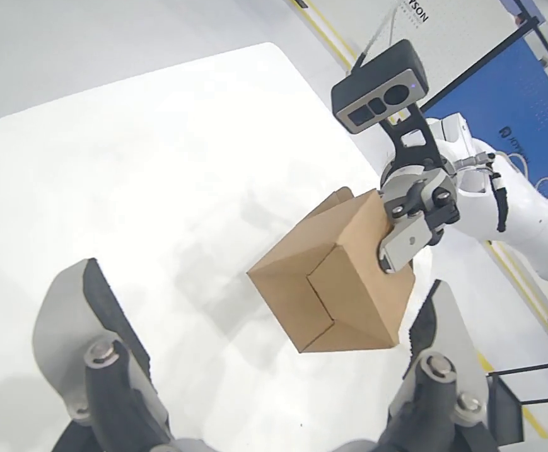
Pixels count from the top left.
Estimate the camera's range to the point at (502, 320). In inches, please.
93.7 in
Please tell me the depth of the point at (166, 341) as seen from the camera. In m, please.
0.256 m
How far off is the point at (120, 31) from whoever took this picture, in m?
1.322 m
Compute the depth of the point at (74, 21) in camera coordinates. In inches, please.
47.1 in
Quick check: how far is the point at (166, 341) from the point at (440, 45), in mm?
3001 mm
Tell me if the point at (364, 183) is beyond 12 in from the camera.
yes
